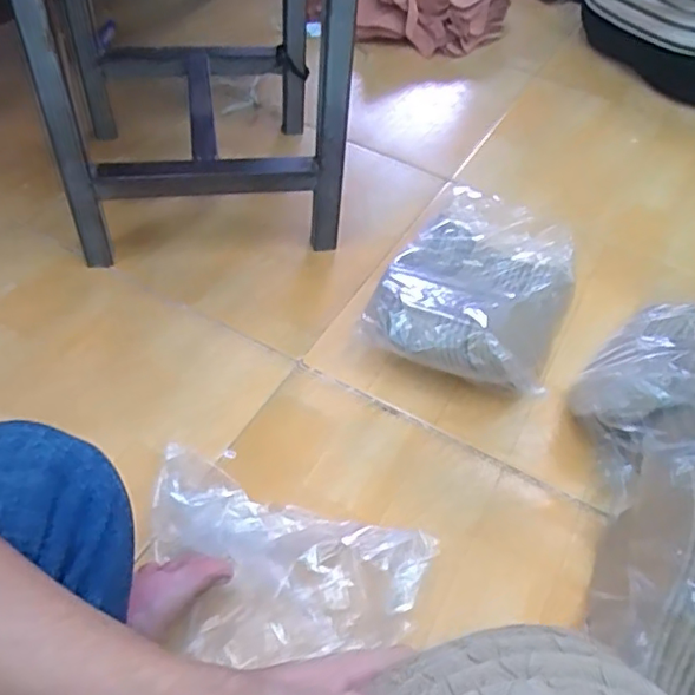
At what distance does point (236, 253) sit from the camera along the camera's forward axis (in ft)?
2.740

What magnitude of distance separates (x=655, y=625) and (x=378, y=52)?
1013 millimetres

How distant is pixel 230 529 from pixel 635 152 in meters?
0.854

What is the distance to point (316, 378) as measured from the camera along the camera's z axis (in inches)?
28.02

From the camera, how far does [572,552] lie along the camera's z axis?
1.984 feet

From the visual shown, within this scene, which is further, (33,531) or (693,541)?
(693,541)

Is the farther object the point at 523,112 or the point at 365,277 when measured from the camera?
the point at 523,112

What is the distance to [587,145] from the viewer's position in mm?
1051

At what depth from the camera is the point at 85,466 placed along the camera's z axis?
15.63 inches

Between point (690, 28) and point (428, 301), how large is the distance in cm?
80.1

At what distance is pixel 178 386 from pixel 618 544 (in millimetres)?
438

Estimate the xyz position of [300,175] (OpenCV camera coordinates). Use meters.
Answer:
(-0.052, -0.192, 0.744)

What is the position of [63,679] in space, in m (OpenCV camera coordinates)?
(-0.121, 0.141, 0.300)

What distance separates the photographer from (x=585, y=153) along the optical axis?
103.4cm

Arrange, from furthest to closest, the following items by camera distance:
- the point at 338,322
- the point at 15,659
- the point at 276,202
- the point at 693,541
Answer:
the point at 276,202 > the point at 338,322 > the point at 693,541 > the point at 15,659

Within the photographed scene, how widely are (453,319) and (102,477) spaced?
1.260 ft

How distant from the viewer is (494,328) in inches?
26.30

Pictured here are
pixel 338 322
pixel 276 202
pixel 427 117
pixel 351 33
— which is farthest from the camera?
pixel 427 117

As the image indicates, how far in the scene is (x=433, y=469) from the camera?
65.3 cm

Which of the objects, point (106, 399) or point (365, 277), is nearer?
point (106, 399)

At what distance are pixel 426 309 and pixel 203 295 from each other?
0.854 feet

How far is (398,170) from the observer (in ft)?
3.133

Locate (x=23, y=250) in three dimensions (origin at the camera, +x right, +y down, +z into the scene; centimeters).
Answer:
(-38.7, -11.7, 81.9)
